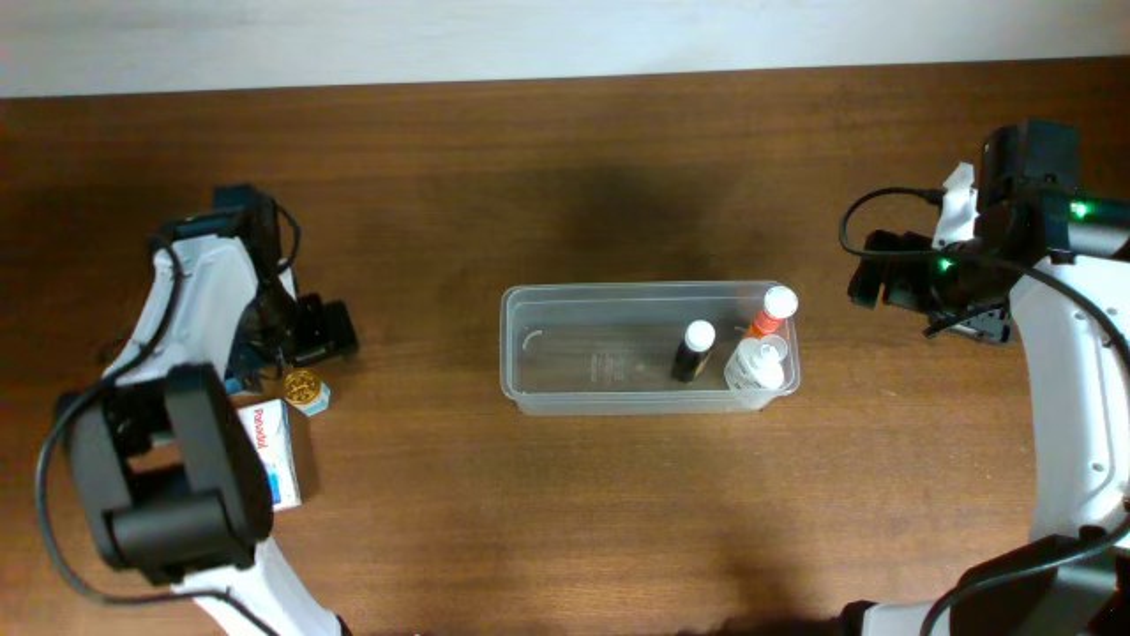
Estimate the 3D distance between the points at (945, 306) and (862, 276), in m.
0.07
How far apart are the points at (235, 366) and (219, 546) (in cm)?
33.2
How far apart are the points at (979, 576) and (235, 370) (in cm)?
66.1
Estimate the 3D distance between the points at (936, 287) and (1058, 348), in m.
0.19
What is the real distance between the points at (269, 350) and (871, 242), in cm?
57.1
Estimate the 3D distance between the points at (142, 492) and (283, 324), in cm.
28.6
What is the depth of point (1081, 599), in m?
0.41
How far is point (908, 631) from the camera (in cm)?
60.7
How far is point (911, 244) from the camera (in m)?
0.69
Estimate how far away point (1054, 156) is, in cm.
57.5
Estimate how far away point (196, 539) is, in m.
0.49
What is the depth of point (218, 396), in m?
0.49
